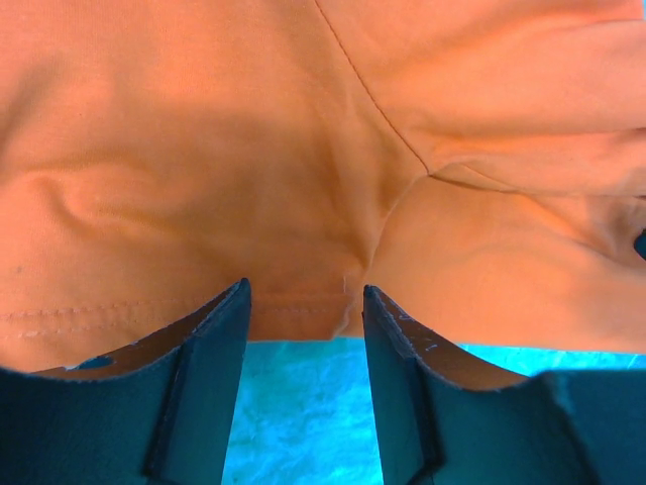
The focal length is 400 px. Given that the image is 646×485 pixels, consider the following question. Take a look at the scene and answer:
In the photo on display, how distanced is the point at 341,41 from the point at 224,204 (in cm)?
6.8

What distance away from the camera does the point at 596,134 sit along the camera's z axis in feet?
0.611

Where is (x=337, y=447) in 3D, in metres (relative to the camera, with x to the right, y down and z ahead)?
(0.008, 0.105, 0.205)

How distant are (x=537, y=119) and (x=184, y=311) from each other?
0.160 m

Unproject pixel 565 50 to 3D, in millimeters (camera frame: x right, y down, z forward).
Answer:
(97, -78, 155)

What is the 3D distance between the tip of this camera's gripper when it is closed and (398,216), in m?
0.052

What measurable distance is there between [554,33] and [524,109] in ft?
0.105

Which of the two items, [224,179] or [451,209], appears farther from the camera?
[451,209]

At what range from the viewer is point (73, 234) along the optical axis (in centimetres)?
12.8

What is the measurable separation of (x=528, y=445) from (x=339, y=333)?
0.465 ft

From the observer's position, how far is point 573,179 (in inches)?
7.18

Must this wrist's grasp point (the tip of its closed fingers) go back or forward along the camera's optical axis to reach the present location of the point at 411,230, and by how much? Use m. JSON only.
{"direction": "forward", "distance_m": 0.024}

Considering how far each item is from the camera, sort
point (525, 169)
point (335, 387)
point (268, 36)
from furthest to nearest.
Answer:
point (335, 387)
point (525, 169)
point (268, 36)

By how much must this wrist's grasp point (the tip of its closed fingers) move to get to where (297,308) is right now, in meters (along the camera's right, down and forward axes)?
(-0.004, 0.009, 0.014)

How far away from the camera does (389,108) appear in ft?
0.459

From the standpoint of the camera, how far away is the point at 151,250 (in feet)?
0.452

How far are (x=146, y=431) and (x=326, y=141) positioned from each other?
4.25 inches

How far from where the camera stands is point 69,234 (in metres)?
0.127

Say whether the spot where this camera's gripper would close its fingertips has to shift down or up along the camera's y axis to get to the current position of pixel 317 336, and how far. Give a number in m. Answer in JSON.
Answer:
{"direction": "down", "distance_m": 0.022}

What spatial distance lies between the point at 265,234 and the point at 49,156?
7.3cm

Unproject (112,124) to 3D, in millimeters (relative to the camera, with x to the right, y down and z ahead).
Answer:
(-64, -37, 120)

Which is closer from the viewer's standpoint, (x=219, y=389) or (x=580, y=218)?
(x=219, y=389)

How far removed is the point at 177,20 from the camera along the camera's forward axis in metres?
0.118

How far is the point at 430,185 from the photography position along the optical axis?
171mm

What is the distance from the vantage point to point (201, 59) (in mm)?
123

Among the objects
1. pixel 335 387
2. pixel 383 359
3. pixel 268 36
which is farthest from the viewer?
pixel 335 387
